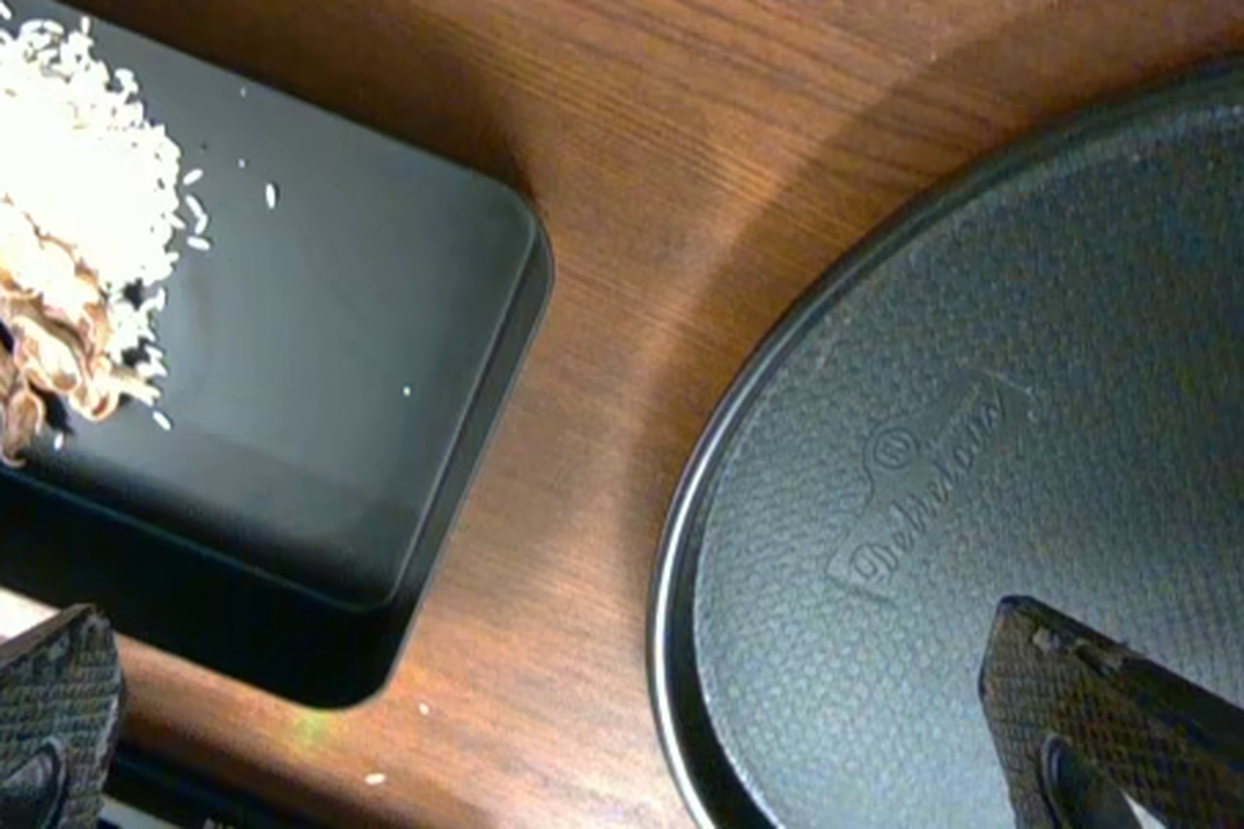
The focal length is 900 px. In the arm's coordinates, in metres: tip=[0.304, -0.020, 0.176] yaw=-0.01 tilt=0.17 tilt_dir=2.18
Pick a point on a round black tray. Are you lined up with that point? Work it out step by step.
Round black tray: pixel (1080, 407)
Going straight down, the gripper lands at: (618, 258)
Error right in the image ≈ 0.141 m
Error up in the image ≈ -0.041 m
Image right, in the arm's axes = (cos(yaw), sin(yaw)) = (cos(-0.01), sin(-0.01)) = (1.000, -0.010)
Image up, in the arm's axes = (-sin(yaw), cos(yaw)) = (0.010, 1.000)
Move = error right × image right + error up × image up = 0.141 × (1.000, -0.010) + (-0.041) × (0.010, 1.000) = (0.141, -0.042) m
Target = tip + move = (0.304, -0.020) + (0.141, -0.042) = (0.445, -0.062) m
Distance to move = √(0.141² + (-0.042)²) = 0.147 m
Lined up (within 0.02 m)? 0.147 ≥ 0.02, so no
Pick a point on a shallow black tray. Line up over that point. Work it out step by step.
Shallow black tray: pixel (243, 528)
Going straight down, the gripper lands at: (618, 258)
Error right in the image ≈ -0.130 m
Error up in the image ≈ -0.102 m
Image right, in the arm's axes = (cos(yaw), sin(yaw)) = (cos(-0.01), sin(-0.01)) = (1.000, -0.010)
Image up, in the arm's axes = (-sin(yaw), cos(yaw)) = (0.010, 1.000)
Move = error right × image right + error up × image up = -0.130 × (1.000, -0.010) + (-0.102) × (0.010, 1.000) = (-0.131, -0.101) m
Target = tip + move = (0.304, -0.020) + (-0.131, -0.101) = (0.173, -0.121) m
Distance to move = √((-0.131)² + (-0.101)²) = 0.165 m
Lined up already (within 0.02 m)? 0.165 ≥ 0.02, so no
